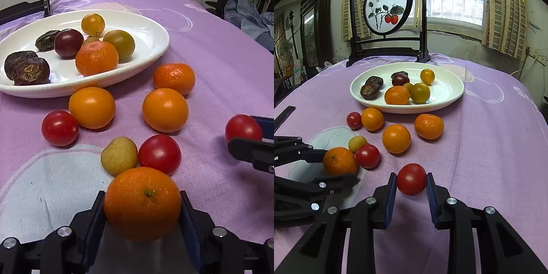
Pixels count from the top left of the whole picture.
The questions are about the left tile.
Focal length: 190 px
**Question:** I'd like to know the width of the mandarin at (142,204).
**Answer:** The breadth of the mandarin at (142,204) is about 0.043 m.

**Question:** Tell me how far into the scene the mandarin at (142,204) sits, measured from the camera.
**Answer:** The depth of the mandarin at (142,204) is 0.093 m.

